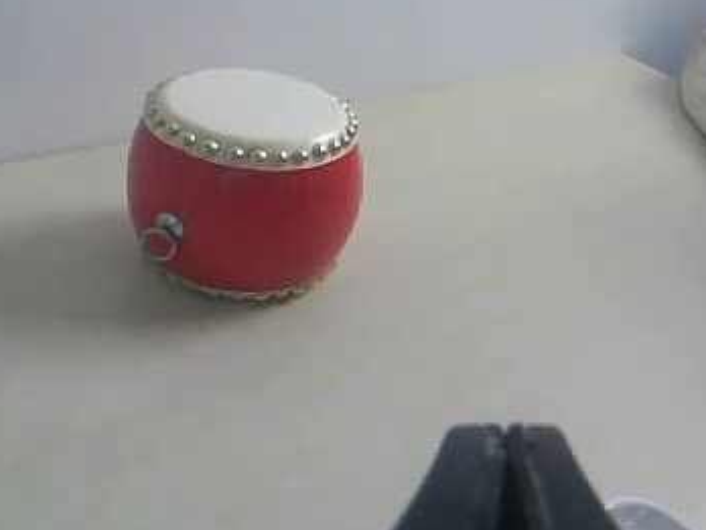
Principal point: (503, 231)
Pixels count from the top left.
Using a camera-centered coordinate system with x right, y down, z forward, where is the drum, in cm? (-13.8, -4.0, 53.2)
